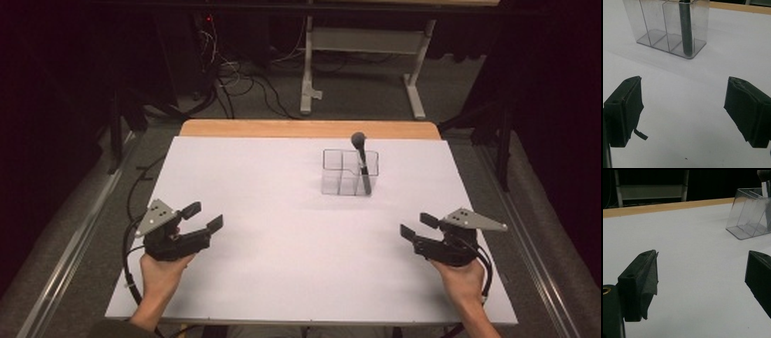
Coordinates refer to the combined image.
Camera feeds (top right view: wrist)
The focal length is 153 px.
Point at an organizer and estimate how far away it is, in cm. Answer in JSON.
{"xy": [669, 26], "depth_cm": 21.8}
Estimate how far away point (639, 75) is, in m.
0.236
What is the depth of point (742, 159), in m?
0.144
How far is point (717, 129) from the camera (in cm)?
16.6
